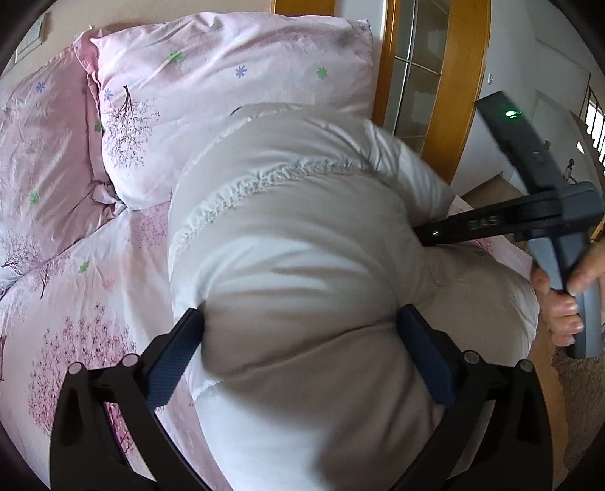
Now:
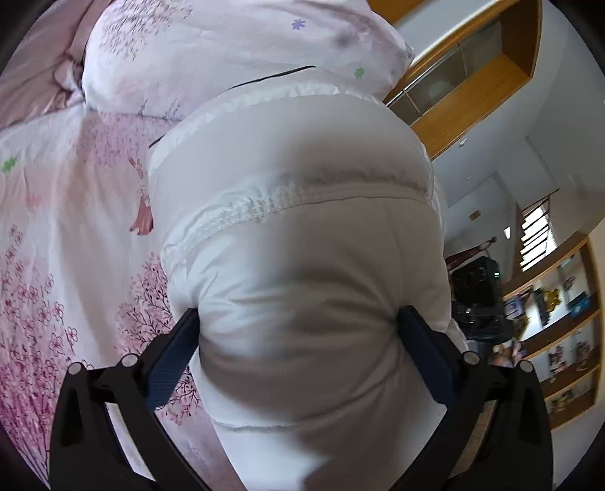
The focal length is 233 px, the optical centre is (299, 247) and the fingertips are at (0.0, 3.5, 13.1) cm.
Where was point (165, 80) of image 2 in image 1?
[174, 167]
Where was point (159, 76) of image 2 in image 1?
[168, 167]
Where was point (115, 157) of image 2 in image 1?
[161, 237]
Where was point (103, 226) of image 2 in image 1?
[159, 284]
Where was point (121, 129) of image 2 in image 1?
[162, 216]
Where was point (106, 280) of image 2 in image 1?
[166, 317]
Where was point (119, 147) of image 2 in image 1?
[163, 229]
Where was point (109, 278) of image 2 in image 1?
[168, 316]
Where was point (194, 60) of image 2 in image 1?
[185, 143]
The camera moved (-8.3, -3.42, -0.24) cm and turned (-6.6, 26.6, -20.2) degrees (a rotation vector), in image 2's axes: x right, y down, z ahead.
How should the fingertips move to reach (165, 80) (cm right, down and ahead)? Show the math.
Same point in image 1: (174, 167)
Lens distortion: too large to triangulate
Depth ≈ 17.2 cm
Right of the camera ≈ -14.5 cm
Down from the camera ≈ -18.2 cm
Offset = (right, down, depth) - fingertips = (-14.5, -18.2, 17.2) - (0.0, 3.5, 13.1) = (-14.5, -21.7, 4.1) cm
Between the fingers? no
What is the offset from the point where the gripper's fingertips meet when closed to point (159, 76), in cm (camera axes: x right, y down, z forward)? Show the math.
Same point in image 1: (168, 167)
Lens distortion: too large to triangulate
Depth ≈ 16.6 cm
Right of the camera ≈ -15.2 cm
Down from the camera ≈ -18.6 cm
Offset = (right, down, depth) - fingertips = (-15.2, -18.6, 16.6) - (0.0, 3.5, 13.1) = (-15.2, -22.1, 3.5) cm
Between the fingers? no
